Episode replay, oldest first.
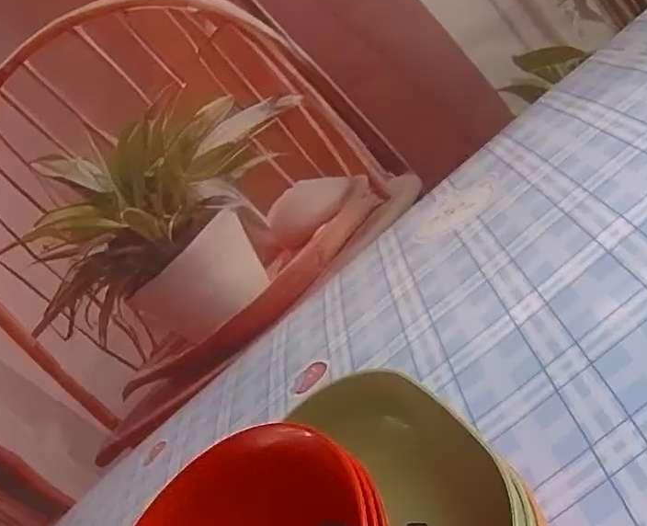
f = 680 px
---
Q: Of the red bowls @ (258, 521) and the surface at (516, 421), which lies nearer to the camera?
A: The red bowls @ (258, 521)
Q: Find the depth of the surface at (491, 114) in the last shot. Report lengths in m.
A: 0.636 meters
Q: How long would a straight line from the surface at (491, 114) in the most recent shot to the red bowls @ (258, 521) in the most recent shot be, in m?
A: 0.535 meters
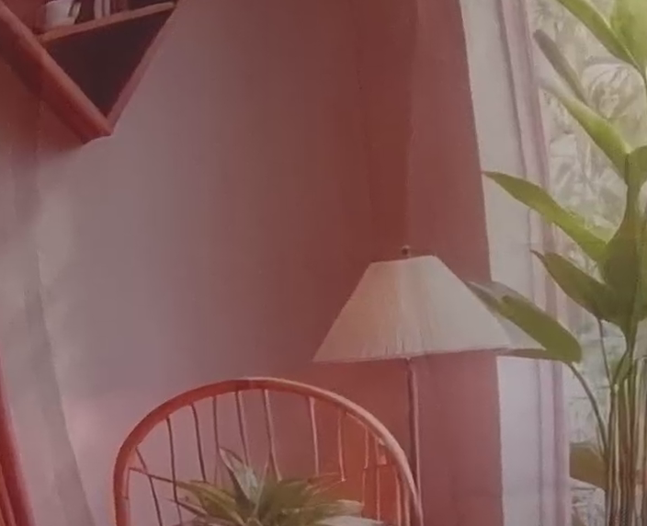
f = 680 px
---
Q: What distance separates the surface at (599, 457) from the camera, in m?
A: 0.827 meters
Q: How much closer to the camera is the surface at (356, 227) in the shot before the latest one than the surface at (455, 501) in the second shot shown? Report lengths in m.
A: 0.174 meters
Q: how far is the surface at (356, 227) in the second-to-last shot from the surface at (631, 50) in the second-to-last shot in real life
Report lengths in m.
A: 0.325 meters
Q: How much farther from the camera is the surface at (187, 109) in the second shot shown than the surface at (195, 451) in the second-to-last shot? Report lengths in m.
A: 0.395 meters
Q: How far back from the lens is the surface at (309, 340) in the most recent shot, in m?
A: 0.842 meters
